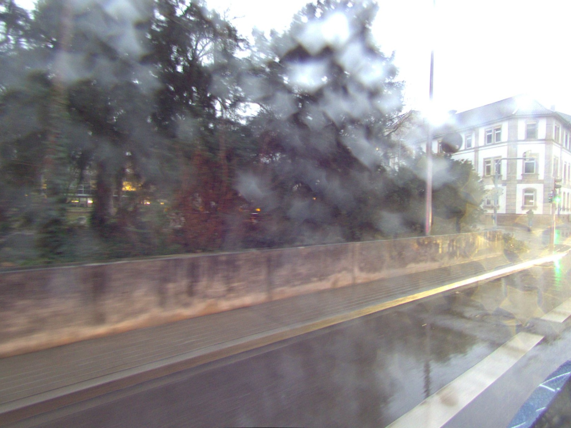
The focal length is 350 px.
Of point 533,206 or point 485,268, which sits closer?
point 485,268

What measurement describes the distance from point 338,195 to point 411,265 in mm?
2628

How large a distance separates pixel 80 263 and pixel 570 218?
192 feet

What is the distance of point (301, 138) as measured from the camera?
26.2ft

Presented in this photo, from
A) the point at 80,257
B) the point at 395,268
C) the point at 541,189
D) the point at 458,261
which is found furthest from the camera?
the point at 541,189

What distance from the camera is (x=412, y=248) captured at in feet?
27.1

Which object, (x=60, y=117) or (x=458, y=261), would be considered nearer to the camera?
(x=60, y=117)

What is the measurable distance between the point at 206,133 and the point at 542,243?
1771cm

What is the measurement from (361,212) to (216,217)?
4565 mm

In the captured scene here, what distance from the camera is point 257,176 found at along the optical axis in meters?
7.61

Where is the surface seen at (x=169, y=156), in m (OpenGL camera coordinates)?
(-2.47, 1.18, -7.41)

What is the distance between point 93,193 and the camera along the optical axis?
1040 centimetres

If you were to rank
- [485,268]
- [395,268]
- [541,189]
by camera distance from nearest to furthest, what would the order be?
[395,268]
[485,268]
[541,189]

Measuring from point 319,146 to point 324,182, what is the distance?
115cm

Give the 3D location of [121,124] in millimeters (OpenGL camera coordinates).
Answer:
(-4256, 2236, -8965)

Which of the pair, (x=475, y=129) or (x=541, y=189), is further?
(x=475, y=129)

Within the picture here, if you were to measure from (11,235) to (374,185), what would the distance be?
30.5 feet

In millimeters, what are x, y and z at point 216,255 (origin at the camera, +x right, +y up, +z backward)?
(-1316, -758, -6716)

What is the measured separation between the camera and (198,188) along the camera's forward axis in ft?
22.3

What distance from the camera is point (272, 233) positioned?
25.3 ft

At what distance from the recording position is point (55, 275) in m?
6.17

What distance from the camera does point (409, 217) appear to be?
12.6 meters

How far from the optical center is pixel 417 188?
39.7ft
